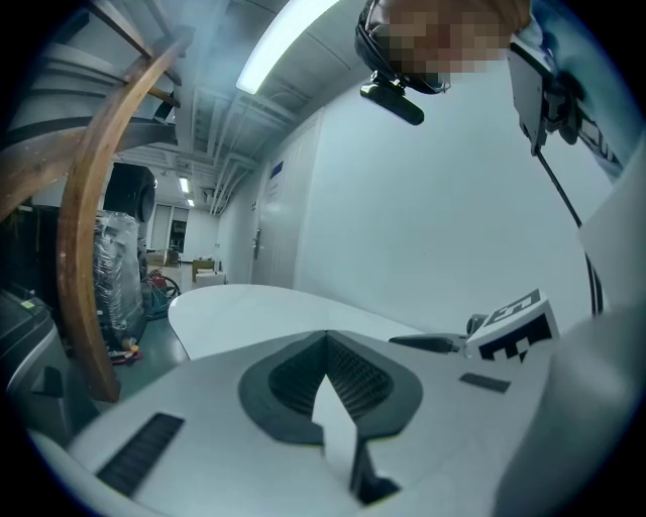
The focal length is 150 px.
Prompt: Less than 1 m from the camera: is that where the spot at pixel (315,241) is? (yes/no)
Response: Yes

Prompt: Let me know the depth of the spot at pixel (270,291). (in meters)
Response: 0.623 m

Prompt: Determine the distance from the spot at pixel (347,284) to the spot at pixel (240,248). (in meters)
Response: 1.745 m

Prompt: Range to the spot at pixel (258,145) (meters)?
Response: 1.553 m

